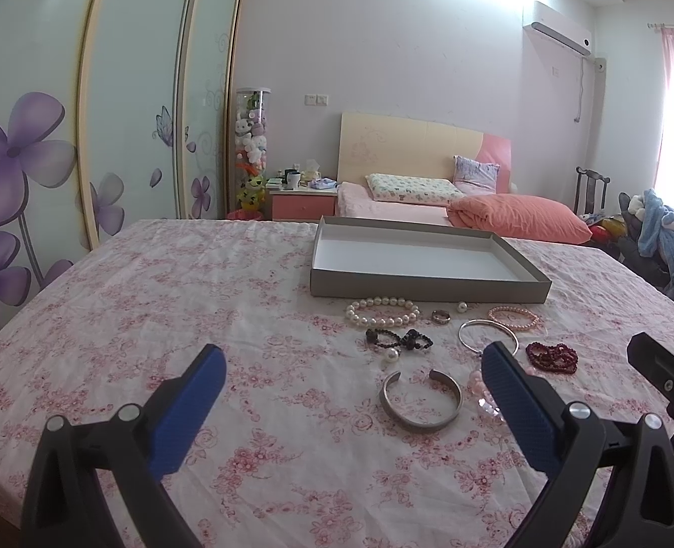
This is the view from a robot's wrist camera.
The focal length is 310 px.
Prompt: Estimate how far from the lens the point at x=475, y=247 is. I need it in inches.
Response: 20.9 inches

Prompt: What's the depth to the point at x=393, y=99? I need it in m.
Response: 2.107 metres

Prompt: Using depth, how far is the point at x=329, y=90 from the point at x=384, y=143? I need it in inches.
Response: 23.8 inches

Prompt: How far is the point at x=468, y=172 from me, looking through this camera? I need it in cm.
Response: 218.7 centimetres

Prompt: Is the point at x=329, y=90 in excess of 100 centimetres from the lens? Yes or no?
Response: Yes

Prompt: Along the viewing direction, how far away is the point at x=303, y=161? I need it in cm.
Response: 229.9 centimetres

